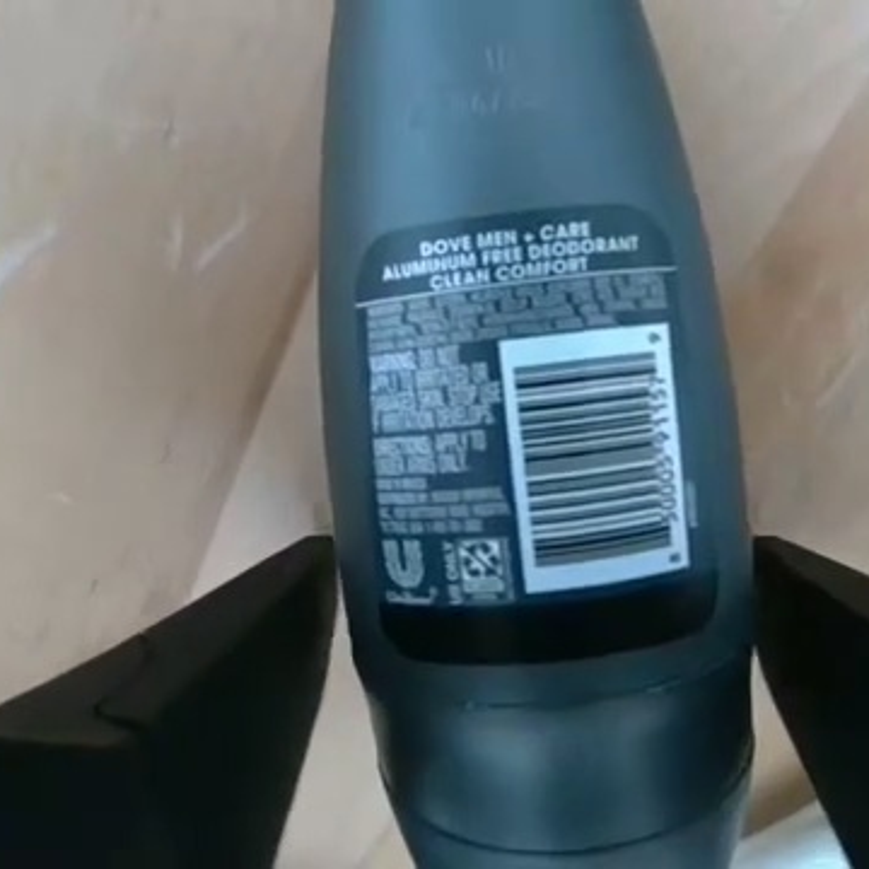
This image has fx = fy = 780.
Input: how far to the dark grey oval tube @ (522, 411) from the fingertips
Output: I'd put it at 49 millimeters.
